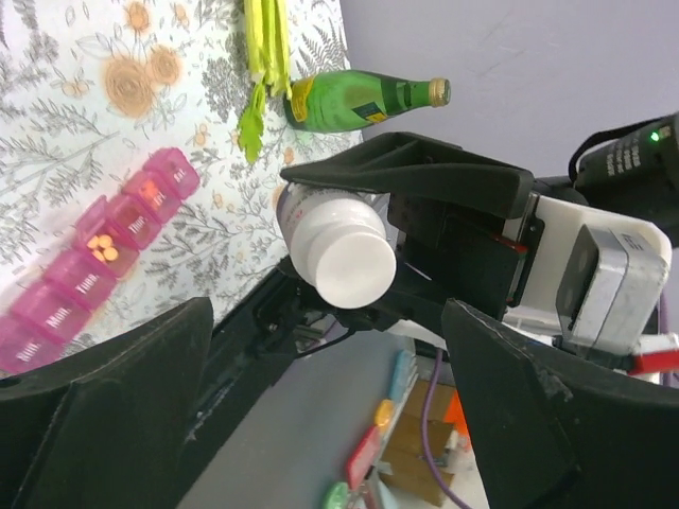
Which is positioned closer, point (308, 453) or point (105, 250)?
point (105, 250)

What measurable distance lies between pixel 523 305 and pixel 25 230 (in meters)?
0.313

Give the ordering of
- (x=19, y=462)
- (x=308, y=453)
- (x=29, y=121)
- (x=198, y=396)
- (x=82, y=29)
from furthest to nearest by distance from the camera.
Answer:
(x=308, y=453) → (x=198, y=396) → (x=82, y=29) → (x=29, y=121) → (x=19, y=462)

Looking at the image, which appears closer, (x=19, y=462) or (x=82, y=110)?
(x=19, y=462)

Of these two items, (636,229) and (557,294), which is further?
(557,294)

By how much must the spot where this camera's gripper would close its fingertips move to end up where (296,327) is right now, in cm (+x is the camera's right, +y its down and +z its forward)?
(-4.5, 7.4, 40.6)

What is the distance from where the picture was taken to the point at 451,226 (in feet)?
0.763

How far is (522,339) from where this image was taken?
0.102 m

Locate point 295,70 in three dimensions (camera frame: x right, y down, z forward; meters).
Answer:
(-0.043, -0.228, 0.502)

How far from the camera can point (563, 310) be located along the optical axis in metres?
0.182

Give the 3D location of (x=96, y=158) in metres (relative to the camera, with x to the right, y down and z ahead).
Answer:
(-0.176, -0.075, 0.309)

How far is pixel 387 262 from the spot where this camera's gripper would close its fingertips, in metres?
0.052

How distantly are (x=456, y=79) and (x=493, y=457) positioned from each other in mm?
596

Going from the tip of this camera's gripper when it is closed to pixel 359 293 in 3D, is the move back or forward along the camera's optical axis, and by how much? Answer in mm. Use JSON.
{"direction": "forward", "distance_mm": 44}

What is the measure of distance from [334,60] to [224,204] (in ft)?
0.937

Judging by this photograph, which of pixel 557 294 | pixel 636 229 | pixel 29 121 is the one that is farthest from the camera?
pixel 29 121

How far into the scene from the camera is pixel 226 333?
0.451 m

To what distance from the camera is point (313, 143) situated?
1.813 feet

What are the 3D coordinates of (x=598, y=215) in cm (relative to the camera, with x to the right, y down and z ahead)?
(11.7, -1.9, 18.1)

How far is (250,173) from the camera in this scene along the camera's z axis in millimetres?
457

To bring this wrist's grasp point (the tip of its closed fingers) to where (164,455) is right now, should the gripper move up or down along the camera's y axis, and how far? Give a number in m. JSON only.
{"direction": "down", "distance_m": 0.033}

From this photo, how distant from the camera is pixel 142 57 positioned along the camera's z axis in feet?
1.089

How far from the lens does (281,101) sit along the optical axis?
0.487 m

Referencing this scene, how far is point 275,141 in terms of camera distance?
48.6 cm

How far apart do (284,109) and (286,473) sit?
0.492 metres

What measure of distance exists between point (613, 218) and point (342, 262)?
118 mm

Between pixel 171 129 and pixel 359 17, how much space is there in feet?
1.266
